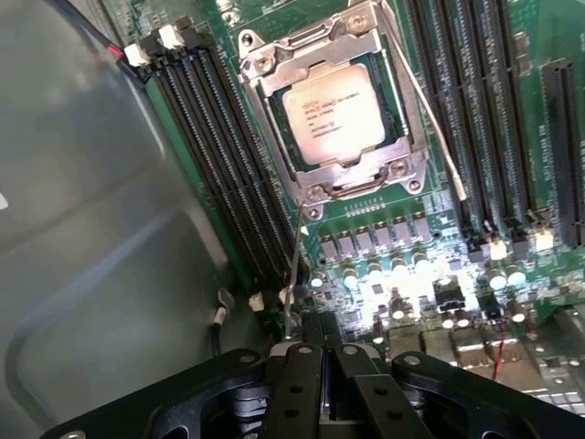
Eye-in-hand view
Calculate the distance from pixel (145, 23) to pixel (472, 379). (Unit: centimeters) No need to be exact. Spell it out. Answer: twenty-one centimetres
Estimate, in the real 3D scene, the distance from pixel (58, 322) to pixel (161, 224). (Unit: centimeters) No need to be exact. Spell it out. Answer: seven centimetres
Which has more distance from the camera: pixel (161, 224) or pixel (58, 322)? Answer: pixel (161, 224)
